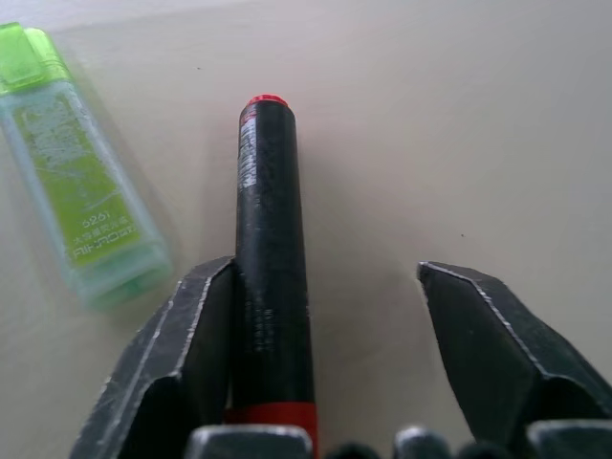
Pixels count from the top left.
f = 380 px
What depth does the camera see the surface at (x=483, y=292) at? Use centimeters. around 7.4 centimeters
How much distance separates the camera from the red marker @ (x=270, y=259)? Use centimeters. around 9.3 centimeters
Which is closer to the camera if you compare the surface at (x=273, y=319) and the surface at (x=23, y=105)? the surface at (x=273, y=319)
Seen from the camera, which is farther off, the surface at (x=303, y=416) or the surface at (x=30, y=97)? the surface at (x=30, y=97)
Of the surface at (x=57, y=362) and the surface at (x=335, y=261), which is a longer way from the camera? the surface at (x=335, y=261)
